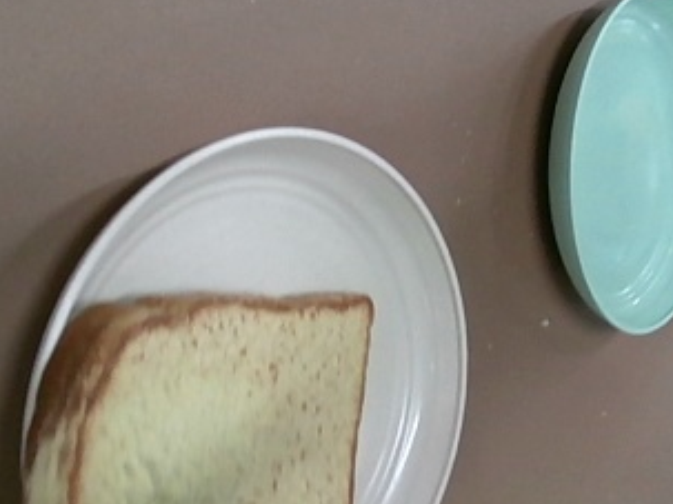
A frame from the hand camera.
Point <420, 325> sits 0.38 metres from the camera.
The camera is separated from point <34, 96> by 0.26 metres.
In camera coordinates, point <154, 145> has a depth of 0.29 metres.
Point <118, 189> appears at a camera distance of 0.28 metres.
